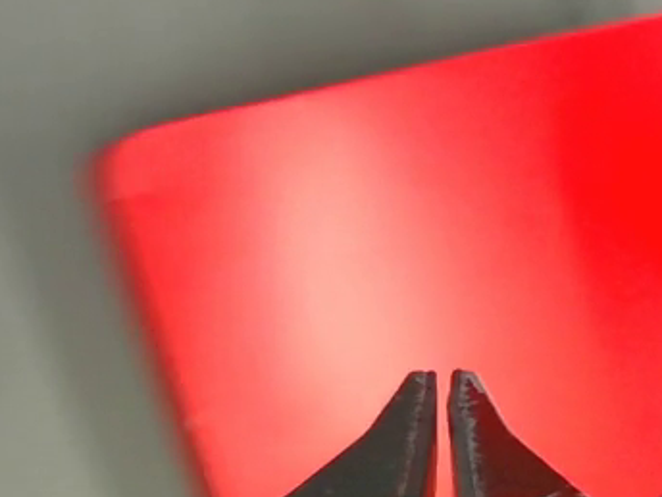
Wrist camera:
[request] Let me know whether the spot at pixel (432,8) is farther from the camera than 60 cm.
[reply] no
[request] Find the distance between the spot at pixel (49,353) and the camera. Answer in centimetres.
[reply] about 26.8 cm
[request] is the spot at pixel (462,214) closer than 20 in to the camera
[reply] yes
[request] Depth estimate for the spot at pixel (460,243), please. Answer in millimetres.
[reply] about 260 mm
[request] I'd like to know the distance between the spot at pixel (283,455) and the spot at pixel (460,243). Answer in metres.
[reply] about 0.093 m
